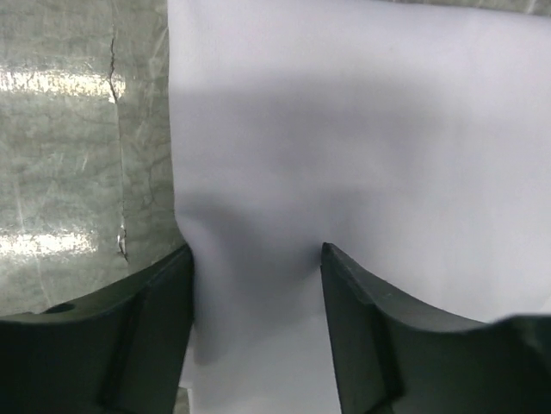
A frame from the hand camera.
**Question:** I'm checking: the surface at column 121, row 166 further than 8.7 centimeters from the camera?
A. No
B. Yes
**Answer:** B.

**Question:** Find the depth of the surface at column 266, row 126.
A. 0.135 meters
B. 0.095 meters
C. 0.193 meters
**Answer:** A.

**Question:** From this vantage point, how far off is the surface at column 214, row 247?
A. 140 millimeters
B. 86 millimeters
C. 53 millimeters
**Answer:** A.

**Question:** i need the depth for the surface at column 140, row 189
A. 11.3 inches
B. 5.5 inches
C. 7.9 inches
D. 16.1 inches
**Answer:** B.

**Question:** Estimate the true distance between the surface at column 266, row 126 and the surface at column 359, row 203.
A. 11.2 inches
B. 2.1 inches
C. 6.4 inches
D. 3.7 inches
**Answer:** B.

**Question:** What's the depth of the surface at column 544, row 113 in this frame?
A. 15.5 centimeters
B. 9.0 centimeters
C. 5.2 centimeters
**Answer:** A.

